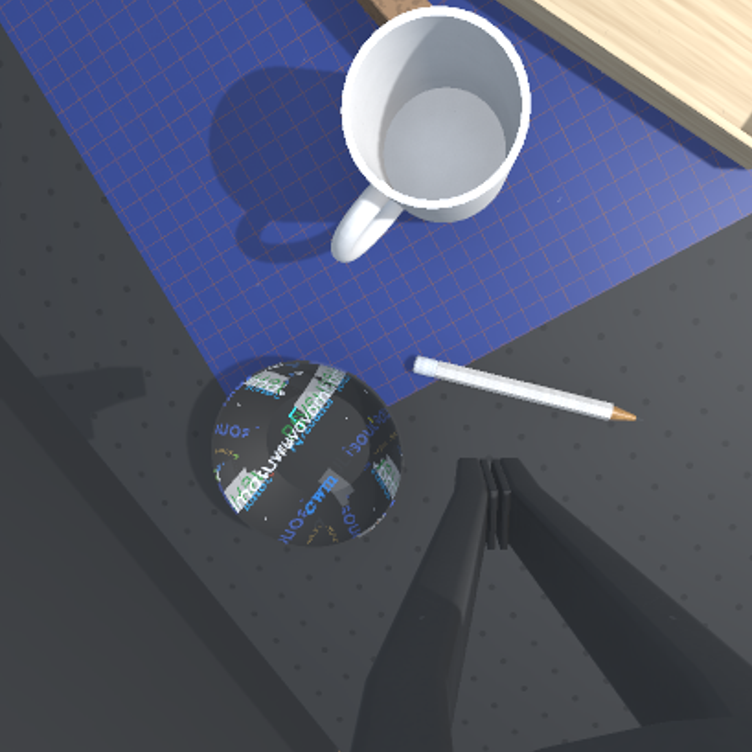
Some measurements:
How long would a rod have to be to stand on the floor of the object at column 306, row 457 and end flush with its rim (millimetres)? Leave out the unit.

29

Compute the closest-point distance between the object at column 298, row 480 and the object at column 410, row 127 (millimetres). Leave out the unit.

58

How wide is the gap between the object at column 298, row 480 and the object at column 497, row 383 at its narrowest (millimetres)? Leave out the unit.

27

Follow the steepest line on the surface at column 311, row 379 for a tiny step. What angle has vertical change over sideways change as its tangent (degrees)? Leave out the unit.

49

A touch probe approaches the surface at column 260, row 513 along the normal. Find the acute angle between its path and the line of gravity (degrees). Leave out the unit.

58

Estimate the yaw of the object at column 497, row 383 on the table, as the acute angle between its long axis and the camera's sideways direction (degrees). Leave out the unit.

13

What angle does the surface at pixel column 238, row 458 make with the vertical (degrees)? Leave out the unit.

38

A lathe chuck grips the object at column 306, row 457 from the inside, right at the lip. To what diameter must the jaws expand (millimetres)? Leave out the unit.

104

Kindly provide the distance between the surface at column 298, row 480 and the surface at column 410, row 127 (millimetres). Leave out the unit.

206

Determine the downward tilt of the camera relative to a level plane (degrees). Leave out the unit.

77

